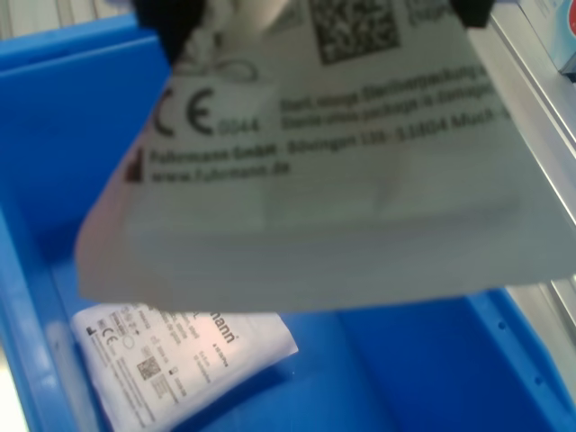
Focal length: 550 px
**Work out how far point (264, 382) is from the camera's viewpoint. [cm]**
27.9 cm.

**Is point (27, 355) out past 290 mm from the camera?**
No.

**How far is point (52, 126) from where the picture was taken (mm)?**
231 mm.

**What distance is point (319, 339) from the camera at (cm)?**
29.5 cm.

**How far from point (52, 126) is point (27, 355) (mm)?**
107 mm.

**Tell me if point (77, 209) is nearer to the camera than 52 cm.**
Yes.

